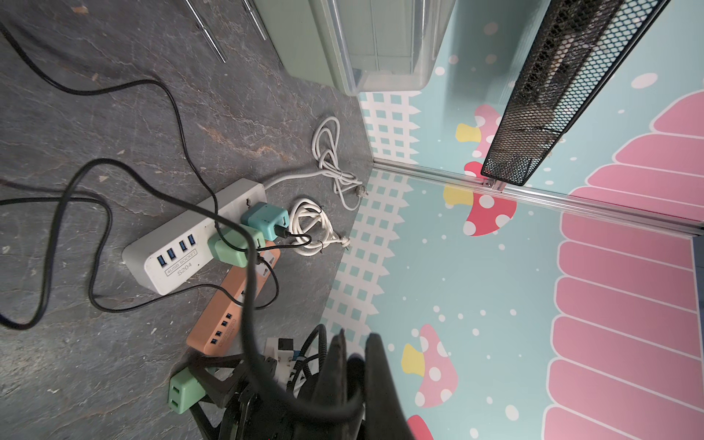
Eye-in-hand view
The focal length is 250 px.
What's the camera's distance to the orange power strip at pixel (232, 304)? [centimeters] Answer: 33.3 cm
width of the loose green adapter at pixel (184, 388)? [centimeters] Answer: 4.4 cm
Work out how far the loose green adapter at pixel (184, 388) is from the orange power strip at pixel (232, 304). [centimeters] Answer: 9.8 cm
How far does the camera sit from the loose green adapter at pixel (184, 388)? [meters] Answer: 0.296 m
